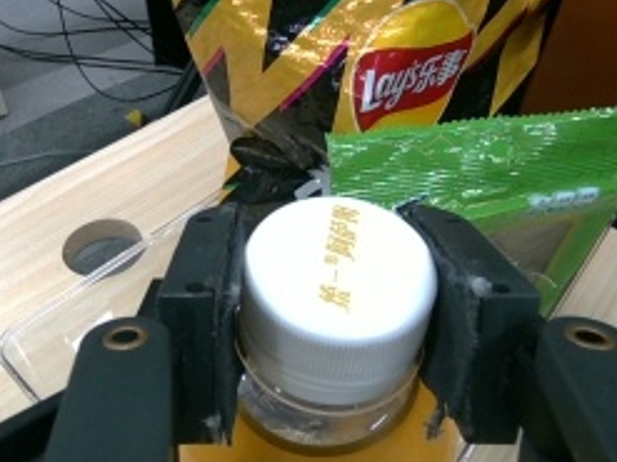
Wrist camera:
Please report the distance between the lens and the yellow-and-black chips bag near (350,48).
7.1in
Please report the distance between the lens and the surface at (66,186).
14.7in
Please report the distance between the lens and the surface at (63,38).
71.9in
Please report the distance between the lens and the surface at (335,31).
7.0in
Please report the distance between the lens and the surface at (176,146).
16.3in
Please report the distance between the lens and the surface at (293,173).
8.8in
